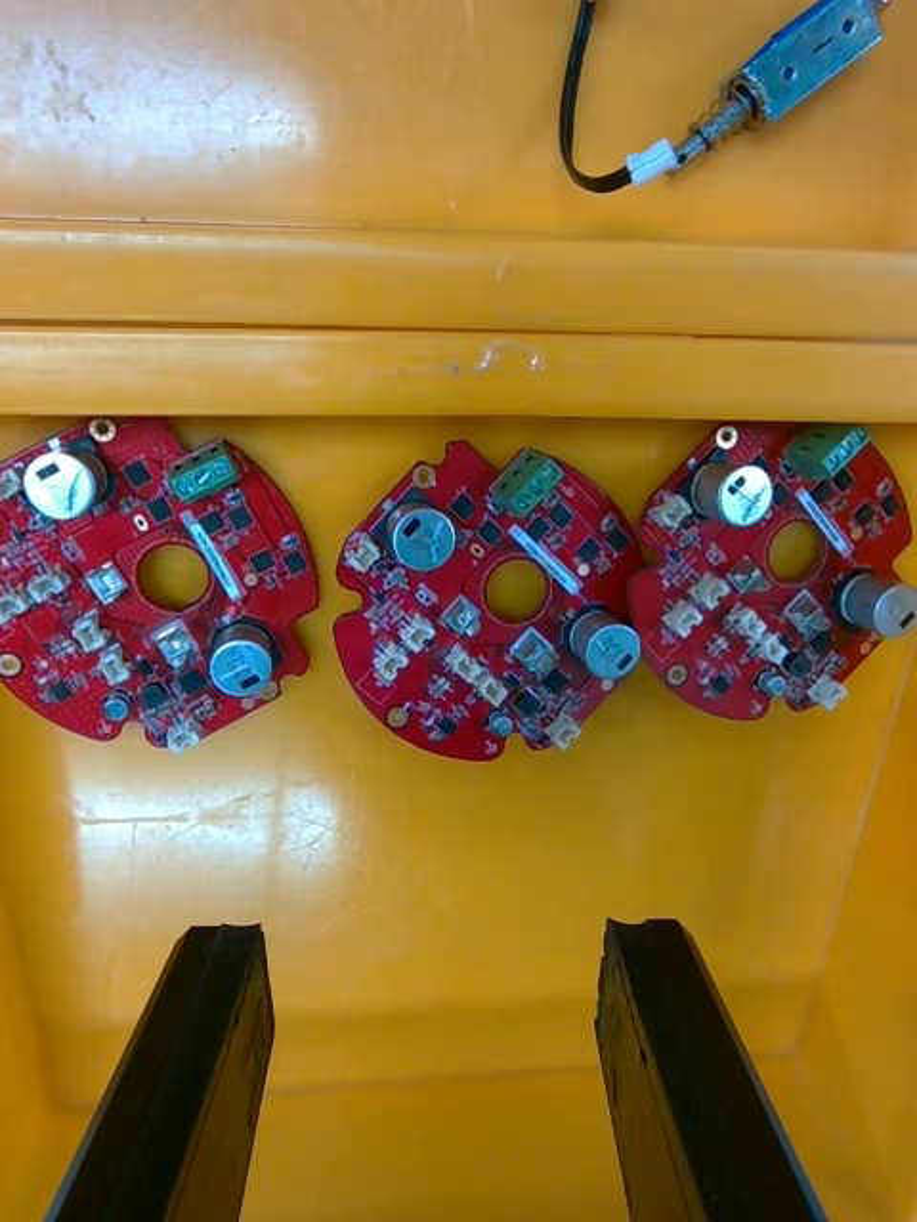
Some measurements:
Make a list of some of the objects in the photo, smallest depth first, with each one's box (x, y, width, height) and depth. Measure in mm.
yellow plastic bin: [0, 0, 917, 1222], 129 mm
red circuit board: [0, 420, 317, 330], 205 mm
red circuit board: [334, 441, 308, 319], 215 mm
red circuit board: [629, 424, 282, 296], 221 mm

